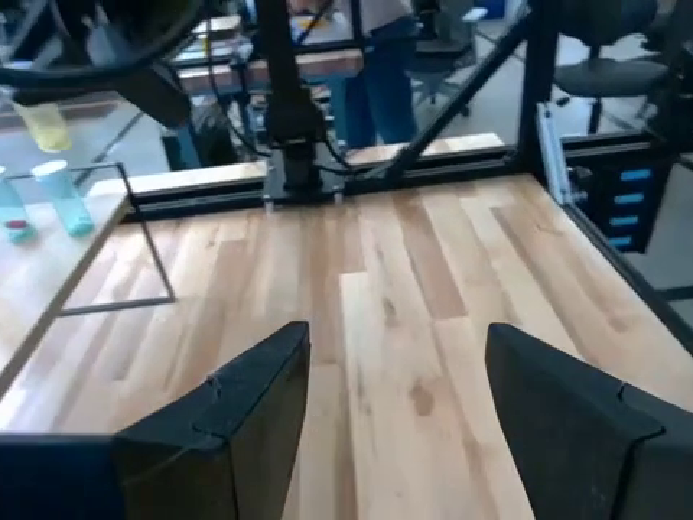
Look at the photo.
[INFO] the point at (498,166) depth estimate (centimetres): 72.3
[INFO] camera-to-point at (91,143) distance (centimetres): 356.8
[INFO] viewer distance to the point at (146,253) (centimetres): 66.6
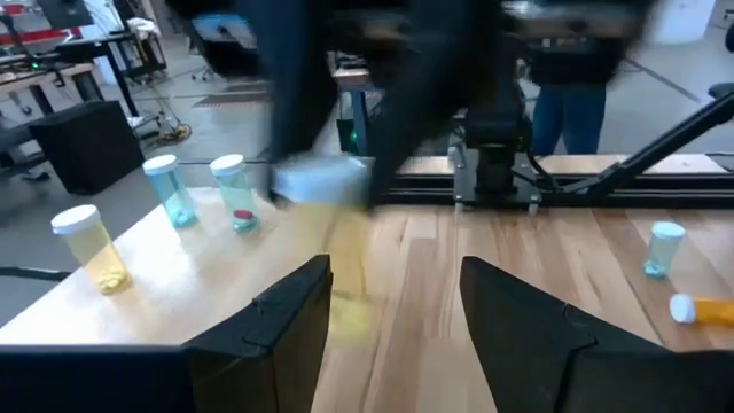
[INFO] the point at (61,72) depth estimate (centimetres): 310.1
[INFO] camera-to-point at (130,72) distance (centimetres): 401.1
[INFO] viewer distance to the point at (526,361) (centimetres): 7.3
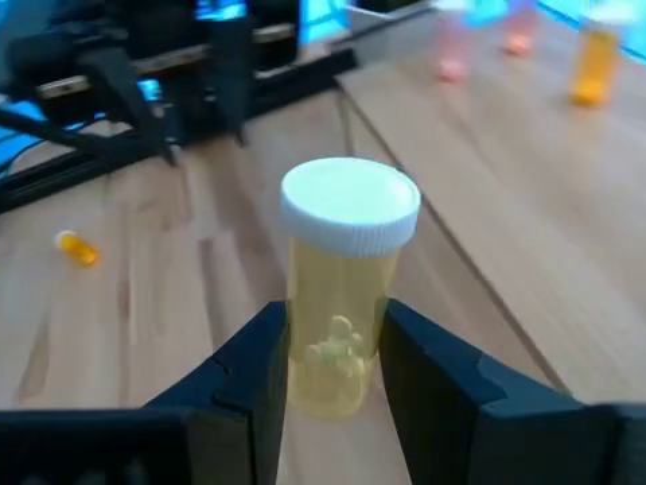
[INFO] the point at (541,43) depth estimate (centimetres): 38.2
[INFO] camera-to-point at (397,200) distance (centimetres): 8.8
[INFO] viewer distance to the point at (595,134) (centimetres): 30.1
